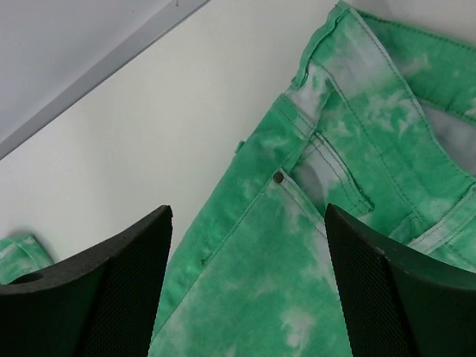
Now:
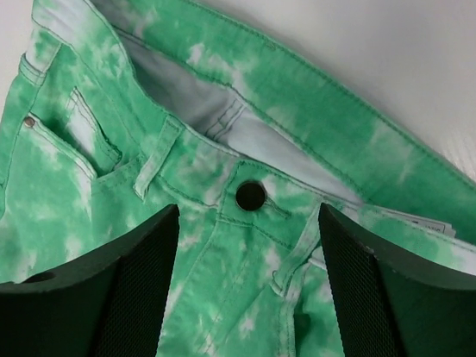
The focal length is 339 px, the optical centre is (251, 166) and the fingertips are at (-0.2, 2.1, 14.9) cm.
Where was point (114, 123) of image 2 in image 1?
[374, 174]
